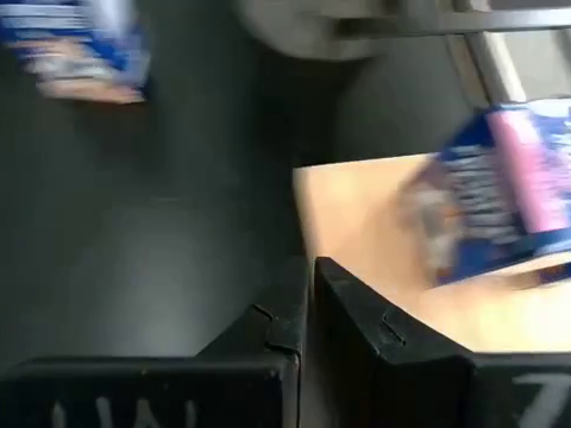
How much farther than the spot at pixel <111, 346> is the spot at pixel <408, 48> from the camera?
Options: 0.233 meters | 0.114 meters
0.114 meters
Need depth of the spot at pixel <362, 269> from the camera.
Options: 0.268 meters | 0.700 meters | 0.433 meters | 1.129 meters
0.268 meters
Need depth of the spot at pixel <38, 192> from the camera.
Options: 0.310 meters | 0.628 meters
0.310 meters
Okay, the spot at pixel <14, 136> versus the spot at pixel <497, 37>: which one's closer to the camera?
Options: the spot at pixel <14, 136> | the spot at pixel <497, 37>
the spot at pixel <14, 136>
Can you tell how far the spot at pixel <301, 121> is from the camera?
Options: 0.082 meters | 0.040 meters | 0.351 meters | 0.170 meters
0.351 meters
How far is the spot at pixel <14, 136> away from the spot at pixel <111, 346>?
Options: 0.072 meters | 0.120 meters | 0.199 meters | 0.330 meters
0.199 meters
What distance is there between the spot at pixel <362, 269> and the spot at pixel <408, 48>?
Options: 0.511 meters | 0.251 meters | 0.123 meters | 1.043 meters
0.251 meters
